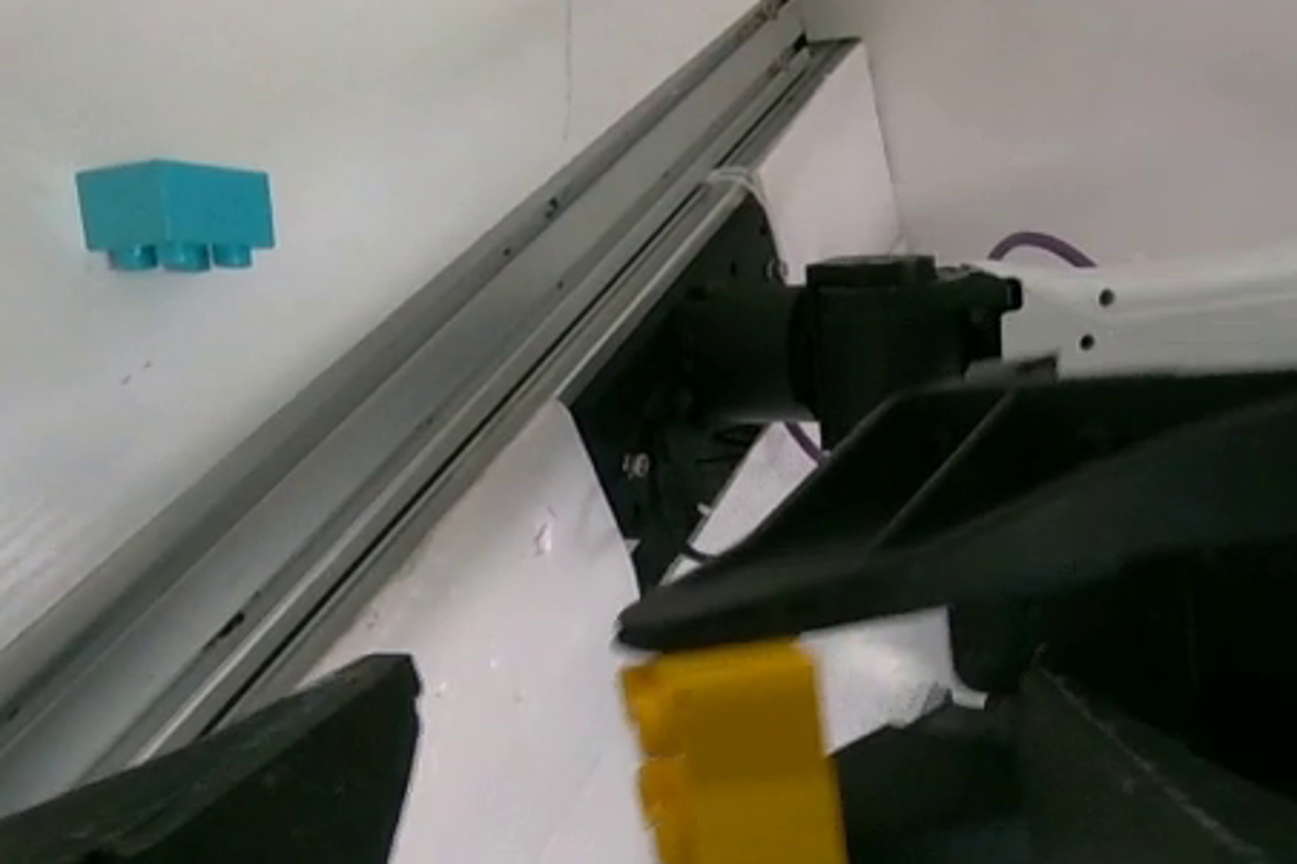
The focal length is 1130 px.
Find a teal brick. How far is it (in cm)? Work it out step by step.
Position in the image: (173, 213)
Endpoints: (175, 162), (175, 271)
Span in pixels = 271 - 162 = 109 px
Physical span ≈ 2.5 cm
Distance = focal length × physical span / span in pixels = 1130 × 2.5 / 109 = 25.9 cm
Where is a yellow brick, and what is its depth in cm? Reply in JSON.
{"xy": [738, 785], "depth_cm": 15.0}
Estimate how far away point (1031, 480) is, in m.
0.182
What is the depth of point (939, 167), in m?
0.738
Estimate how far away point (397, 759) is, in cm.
14.2
